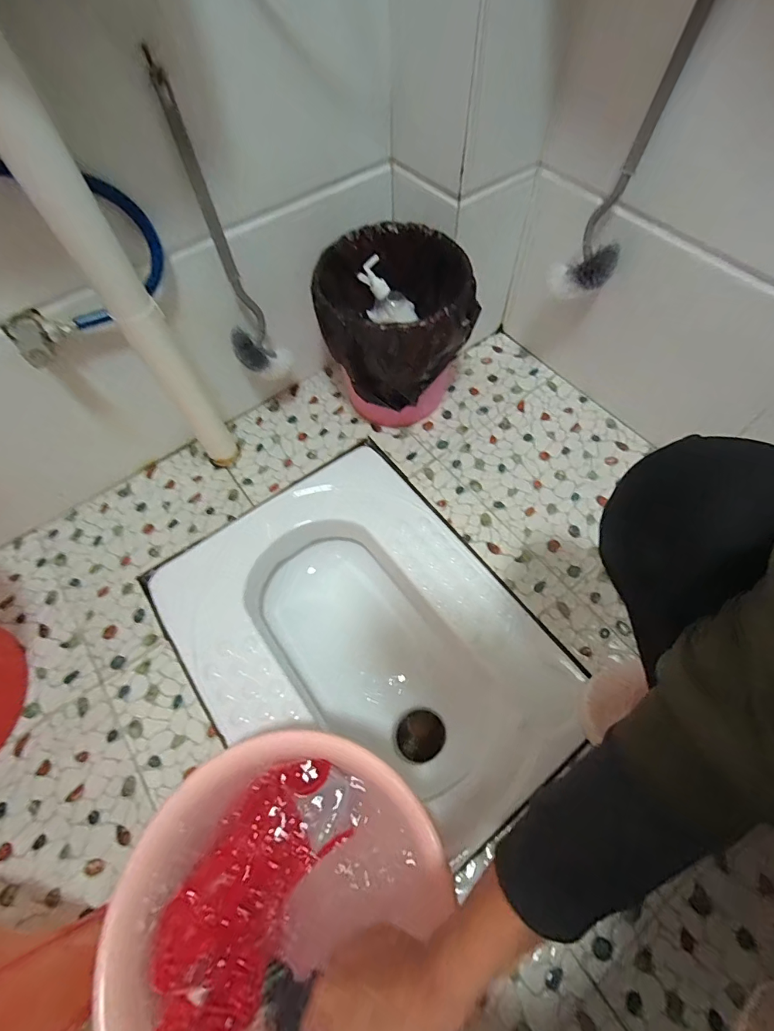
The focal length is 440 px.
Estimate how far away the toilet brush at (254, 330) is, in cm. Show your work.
Edges: (140, 44), (286, 378)
Actual size across the line of sight ≈ 48.6 cm
Apparent size = √((286 - 140)² + (378 - 44)²) = 365 px
Depth = focal length · actual size / apparent size = 440 · 48.6 / 365 = 58.6 cm
